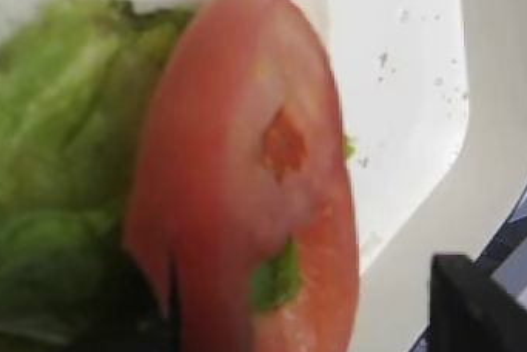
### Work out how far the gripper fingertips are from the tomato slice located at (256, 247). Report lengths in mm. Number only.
21

